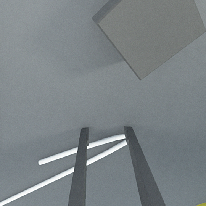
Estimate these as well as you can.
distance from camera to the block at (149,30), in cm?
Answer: approximately 7 cm
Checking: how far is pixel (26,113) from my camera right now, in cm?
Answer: approximately 13 cm
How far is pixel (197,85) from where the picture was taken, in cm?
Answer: approximately 13 cm
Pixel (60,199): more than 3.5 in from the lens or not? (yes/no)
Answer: yes
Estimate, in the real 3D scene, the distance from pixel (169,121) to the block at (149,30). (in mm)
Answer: approximately 109 mm
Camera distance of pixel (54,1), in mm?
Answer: approximately 89 mm
